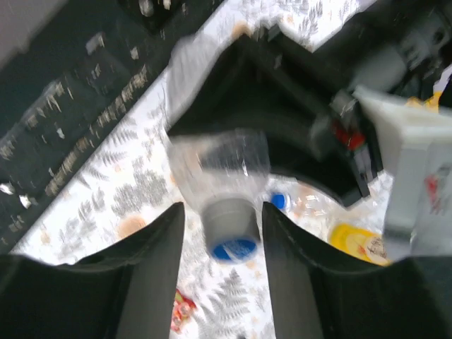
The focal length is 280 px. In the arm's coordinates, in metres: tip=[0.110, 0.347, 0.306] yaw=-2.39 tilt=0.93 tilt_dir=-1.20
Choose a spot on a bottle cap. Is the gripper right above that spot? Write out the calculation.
Bottle cap: at (229, 222)
Going straight down, the gripper lands at: (223, 208)
Gap right in the image ≈ -0.003 m
Gap up in the image ≈ -0.006 m
Image right, in the arm's axes = (cos(yaw), sin(yaw)) = (cos(-2.39), sin(-2.39)) = (-0.731, -0.683)
Image up, in the arm's axes = (-sin(yaw), cos(yaw)) = (0.683, -0.731)
Move = gap right × image right + gap up × image up = -0.003 × (-0.731, -0.683) + (-0.006) × (0.683, -0.731) = (-0.002, 0.006) m
Target = tip + move = (0.110, 0.347) + (-0.002, 0.006) = (0.108, 0.353) m
Distance to move = √((-0.002)² + 0.006²) = 0.006 m
Lined up (within 0.02 m)? 0.006 < 0.02, so yes
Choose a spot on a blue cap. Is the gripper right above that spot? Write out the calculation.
Blue cap: at (278, 198)
Going straight down, the gripper lands at: (223, 208)
Gap right in the image ≈ 0.232 m
Gap up in the image ≈ -0.039 m (measured in the arm's xy plane; from this camera angle, the point appears above the landing spot)
Image right, in the arm's axes = (cos(yaw), sin(yaw)) = (cos(-2.39), sin(-2.39)) = (-0.731, -0.683)
Image up, in the arm's axes = (-sin(yaw), cos(yaw)) = (0.683, -0.731)
Move = gap right × image right + gap up × image up = 0.232 × (-0.731, -0.683) + (-0.039) × (0.683, -0.731) = (-0.196, -0.130) m
Target = tip + move = (0.110, 0.347) + (-0.196, -0.130) = (-0.086, 0.217) m
Distance to move = √((-0.196)² + (-0.130)²) = 0.235 m
Lined up (within 0.02 m)? 0.235 ≥ 0.02, so no
